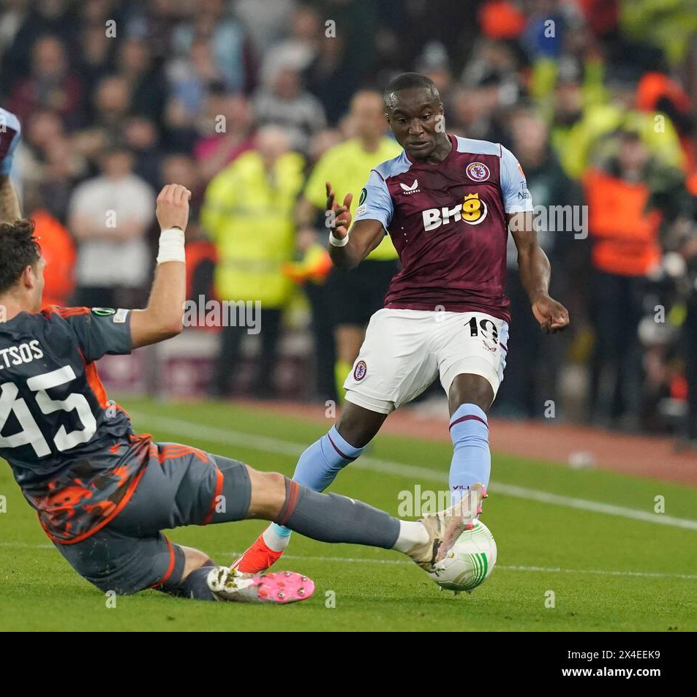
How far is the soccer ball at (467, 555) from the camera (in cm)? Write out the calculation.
Endpoints: (490, 530), (442, 589)
True span: about 30.8 cm
Apparent span = sqrt((490 - 442)^2 + (589 - 530)^2) = 76 px
Focal length: about 1620 px
Depth = focal length * true span / apparent span = 1620 * 30.8 / 76 = 656.5 cm
